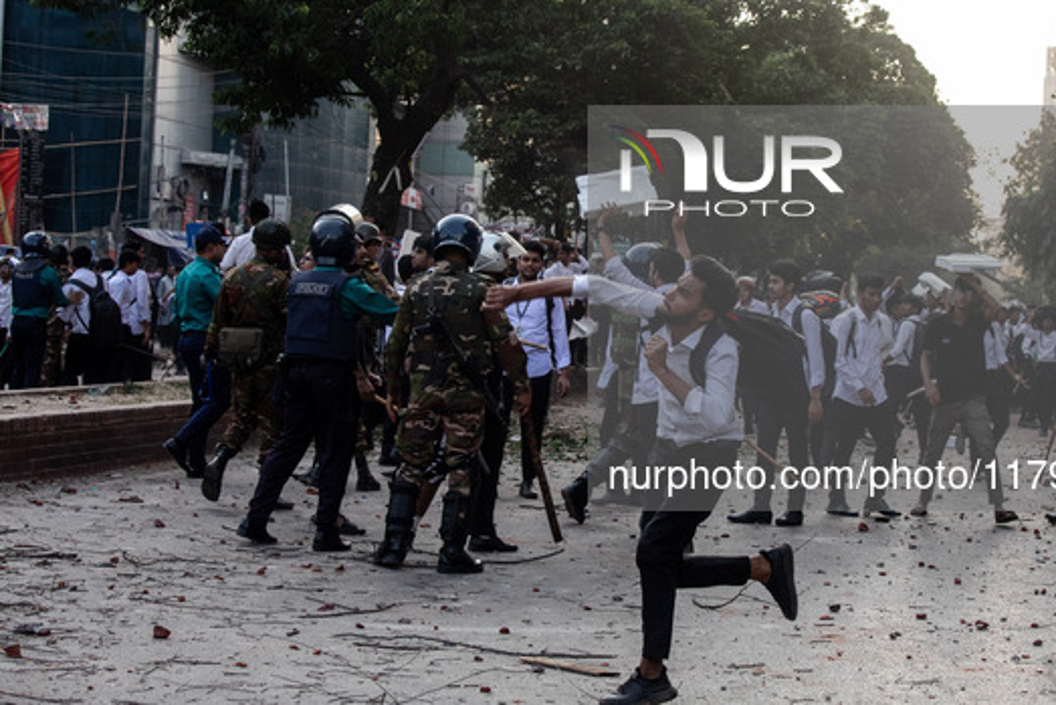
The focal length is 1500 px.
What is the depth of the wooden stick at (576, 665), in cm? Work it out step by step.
Edge pixels: (520, 658), (619, 672)
Actual size ≈ 38.4 cm
Apparent size = √((619 - 520)² + (672 - 658)²) = 100 px
Depth = focal length × actual size / apparent size = 1500 × 38.4 / 100 = 576.0 cm
